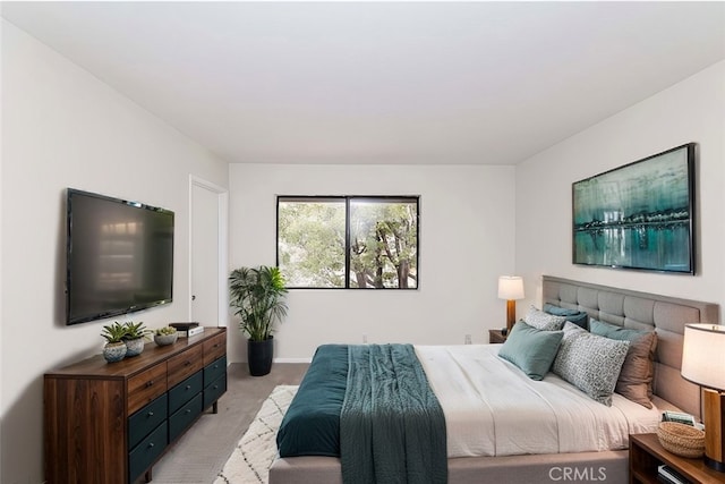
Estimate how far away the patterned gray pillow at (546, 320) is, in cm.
307.1
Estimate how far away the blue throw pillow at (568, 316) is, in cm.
304.9
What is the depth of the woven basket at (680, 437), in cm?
179.6
